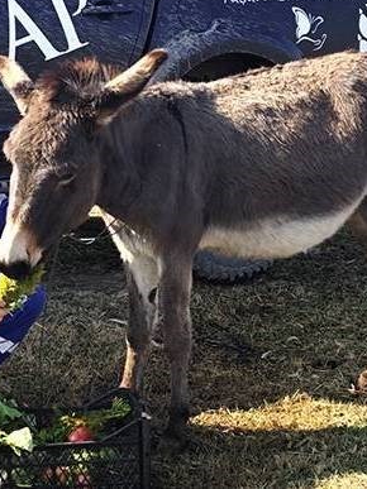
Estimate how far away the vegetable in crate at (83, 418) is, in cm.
366.8
